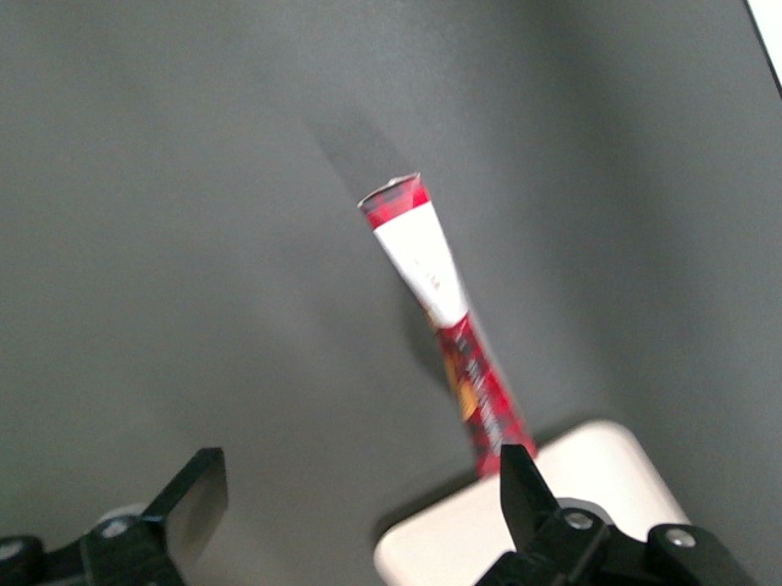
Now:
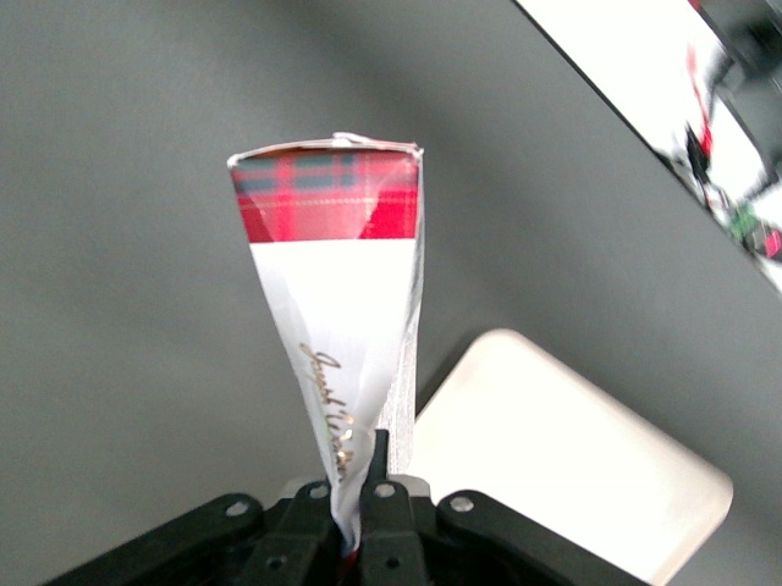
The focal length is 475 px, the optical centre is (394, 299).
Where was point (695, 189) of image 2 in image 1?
out of view
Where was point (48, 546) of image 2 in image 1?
[119, 444]
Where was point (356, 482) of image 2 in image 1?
moved
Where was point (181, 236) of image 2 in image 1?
[348, 215]
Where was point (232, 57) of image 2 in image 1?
[467, 65]
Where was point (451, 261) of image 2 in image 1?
[594, 336]
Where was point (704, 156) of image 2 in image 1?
out of view
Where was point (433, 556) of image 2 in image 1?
on the gripper
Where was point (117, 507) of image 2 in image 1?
[188, 437]
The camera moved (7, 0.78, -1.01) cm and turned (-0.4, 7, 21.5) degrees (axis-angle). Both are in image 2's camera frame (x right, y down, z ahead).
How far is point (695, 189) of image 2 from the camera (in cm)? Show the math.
Same point in image 1: out of view, so can't triangulate
Depth ~ 45.0 cm
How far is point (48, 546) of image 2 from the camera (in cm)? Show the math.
Same point in image 1: (119, 444)
Lens distortion: small
Corrected for the turn = (119, 444) rotated by (0.4, -7, -21.5) degrees = (118, 559)
Parallax in x = 118 - 48 = 70 px
Pixels from centre = 118 - 394 = -276 px
Depth = (focal length * move right - pixels from centre * move ahead) / parallax = (475 * 7 - (-276) * (-1.01)) / 70 = (3325 - 278.76) / 70 = 3046.24 / 70 = 43.5 cm
